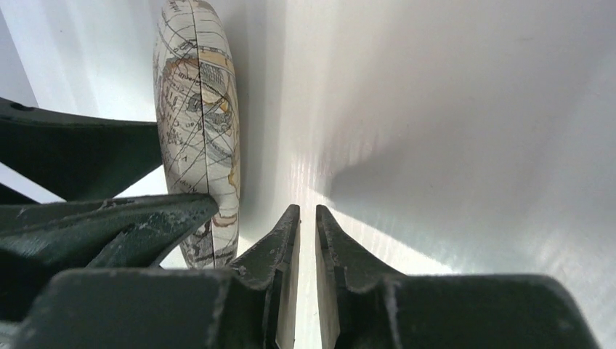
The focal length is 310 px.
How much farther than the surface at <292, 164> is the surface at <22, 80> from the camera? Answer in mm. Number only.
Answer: 345
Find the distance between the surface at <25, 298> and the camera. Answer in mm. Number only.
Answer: 119
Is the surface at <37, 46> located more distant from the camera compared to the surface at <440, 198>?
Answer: yes
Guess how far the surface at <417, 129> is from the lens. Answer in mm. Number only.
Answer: 113
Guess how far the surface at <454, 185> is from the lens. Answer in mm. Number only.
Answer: 112
